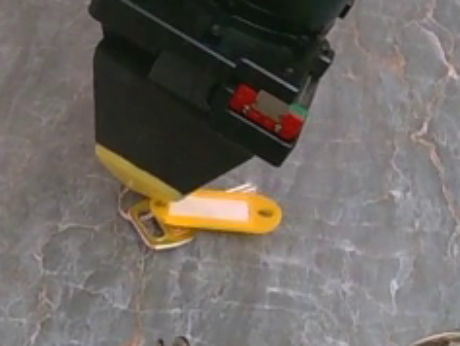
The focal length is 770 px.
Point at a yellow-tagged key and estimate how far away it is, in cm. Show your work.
Position in the image: (214, 210)
Endpoints: (152, 205), (279, 215)
Size in pixels = sqrt((279 - 152)^2 + (215 - 205)^2) = 127 px
Real size: about 4.9 cm
Depth = focal length * real size / size in pixels = 770 * 4.9 / 127 = 29.7 cm
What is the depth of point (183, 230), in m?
0.285
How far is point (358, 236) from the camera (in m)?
0.291
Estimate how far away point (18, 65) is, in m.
0.340
